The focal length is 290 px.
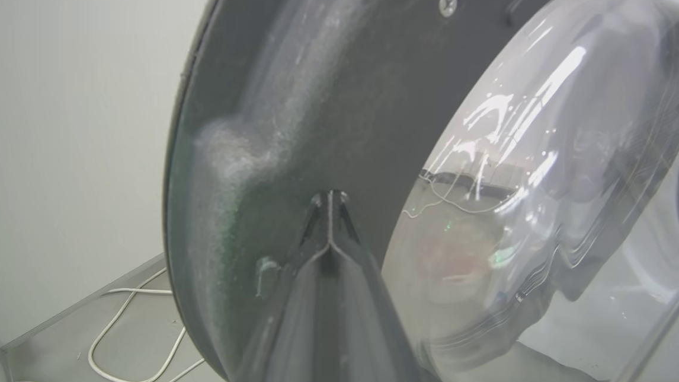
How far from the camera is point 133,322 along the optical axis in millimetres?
732

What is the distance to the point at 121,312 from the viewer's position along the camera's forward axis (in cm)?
76.1

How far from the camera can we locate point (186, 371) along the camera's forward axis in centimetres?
62.7

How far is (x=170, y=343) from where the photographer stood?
68.3 centimetres

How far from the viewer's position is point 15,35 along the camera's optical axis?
417 millimetres

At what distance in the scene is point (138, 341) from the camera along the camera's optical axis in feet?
2.27

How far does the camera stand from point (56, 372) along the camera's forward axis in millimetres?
622

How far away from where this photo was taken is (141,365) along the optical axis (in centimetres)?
64.0

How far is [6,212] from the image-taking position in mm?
491

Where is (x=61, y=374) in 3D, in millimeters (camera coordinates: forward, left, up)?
(618, 616, -409)
